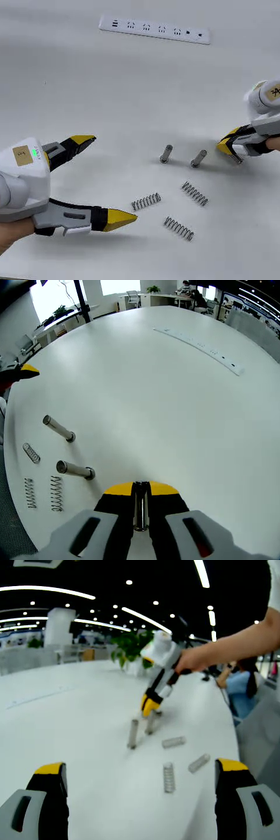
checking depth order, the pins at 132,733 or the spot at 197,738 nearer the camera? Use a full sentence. Between the pins at 132,733 and the spot at 197,738, the one more in the foreground is the pins at 132,733.
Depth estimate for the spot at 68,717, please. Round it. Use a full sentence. The spot at 68,717 has a depth from the camera of 28 cm.
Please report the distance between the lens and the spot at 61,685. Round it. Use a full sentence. Measured from the camera, the spot at 61,685 is 47 cm away.
